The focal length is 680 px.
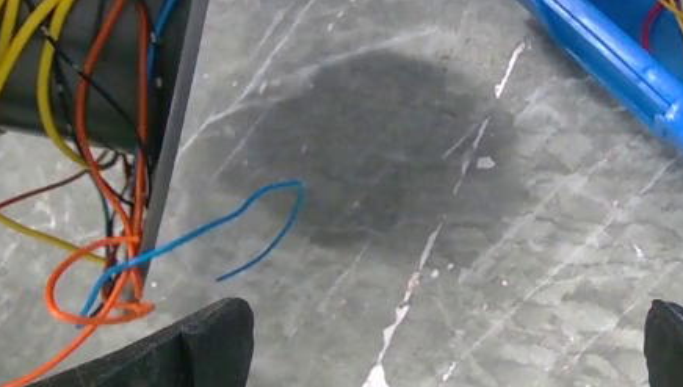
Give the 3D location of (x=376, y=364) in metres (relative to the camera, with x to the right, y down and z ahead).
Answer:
(0.018, 0.085, 0.339)

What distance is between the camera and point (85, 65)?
221 mm

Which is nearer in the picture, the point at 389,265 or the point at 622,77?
the point at 622,77

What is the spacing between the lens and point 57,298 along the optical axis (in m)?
0.453

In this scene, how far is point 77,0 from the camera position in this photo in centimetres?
22.1

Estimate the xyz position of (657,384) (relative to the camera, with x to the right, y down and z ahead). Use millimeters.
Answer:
(64, 39, 127)

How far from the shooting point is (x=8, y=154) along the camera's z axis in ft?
1.646

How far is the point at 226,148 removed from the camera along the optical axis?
413 millimetres

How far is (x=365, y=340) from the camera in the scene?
34.4 cm

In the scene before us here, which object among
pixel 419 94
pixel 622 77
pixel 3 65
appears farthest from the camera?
pixel 419 94

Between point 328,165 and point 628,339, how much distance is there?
182mm

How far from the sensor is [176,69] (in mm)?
215

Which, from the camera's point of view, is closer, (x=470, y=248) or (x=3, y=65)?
(x=3, y=65)

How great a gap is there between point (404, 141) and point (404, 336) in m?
0.100

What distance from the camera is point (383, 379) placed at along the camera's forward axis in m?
0.335

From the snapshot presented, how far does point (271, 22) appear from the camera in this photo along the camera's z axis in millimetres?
416

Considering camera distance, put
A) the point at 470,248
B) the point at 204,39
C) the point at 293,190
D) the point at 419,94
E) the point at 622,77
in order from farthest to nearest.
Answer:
the point at 204,39, the point at 293,190, the point at 419,94, the point at 470,248, the point at 622,77

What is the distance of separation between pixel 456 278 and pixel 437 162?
0.060m

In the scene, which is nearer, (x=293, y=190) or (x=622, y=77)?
(x=622, y=77)

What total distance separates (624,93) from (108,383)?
240mm

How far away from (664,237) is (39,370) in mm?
365

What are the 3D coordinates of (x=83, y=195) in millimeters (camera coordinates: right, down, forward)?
(-157, 2, 460)

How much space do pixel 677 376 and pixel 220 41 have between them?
36.7cm
